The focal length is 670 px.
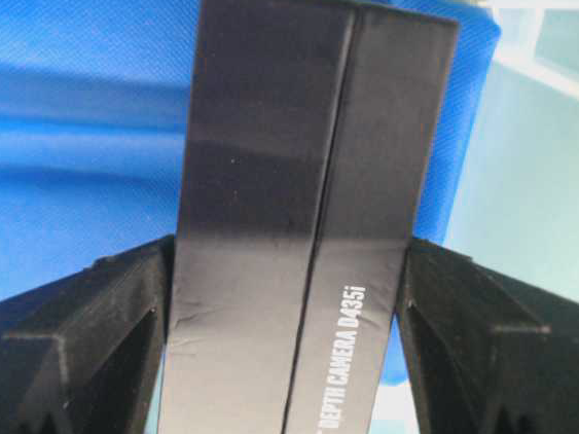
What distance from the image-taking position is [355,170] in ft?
0.463

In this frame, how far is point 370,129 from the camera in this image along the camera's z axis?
138 millimetres

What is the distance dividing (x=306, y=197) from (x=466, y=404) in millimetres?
52

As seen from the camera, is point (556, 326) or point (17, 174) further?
point (17, 174)

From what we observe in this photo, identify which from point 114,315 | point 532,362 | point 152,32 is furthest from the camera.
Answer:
point 152,32

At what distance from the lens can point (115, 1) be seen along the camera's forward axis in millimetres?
219

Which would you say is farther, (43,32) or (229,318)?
(43,32)

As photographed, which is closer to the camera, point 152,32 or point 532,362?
point 532,362

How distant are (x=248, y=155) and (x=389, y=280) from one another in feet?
0.138

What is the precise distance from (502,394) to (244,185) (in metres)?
0.069

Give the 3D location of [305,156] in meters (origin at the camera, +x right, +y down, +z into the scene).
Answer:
(0.003, -0.012, 0.139)

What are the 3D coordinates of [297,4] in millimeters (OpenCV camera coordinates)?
(2, -41, 129)

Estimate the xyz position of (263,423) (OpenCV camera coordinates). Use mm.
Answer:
(-6, 50, 161)

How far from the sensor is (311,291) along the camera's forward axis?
0.150 metres

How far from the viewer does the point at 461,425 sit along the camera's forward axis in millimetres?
116

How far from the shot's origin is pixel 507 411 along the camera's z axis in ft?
0.306

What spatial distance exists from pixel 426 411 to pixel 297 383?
3.6 centimetres

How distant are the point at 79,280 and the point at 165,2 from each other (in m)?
0.127

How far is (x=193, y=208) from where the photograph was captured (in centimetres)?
14.2

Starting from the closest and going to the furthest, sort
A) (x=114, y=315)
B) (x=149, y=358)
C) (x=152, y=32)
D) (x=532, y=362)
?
(x=532, y=362)
(x=114, y=315)
(x=149, y=358)
(x=152, y=32)

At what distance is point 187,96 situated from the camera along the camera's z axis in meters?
0.228

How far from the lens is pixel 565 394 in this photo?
0.258 ft
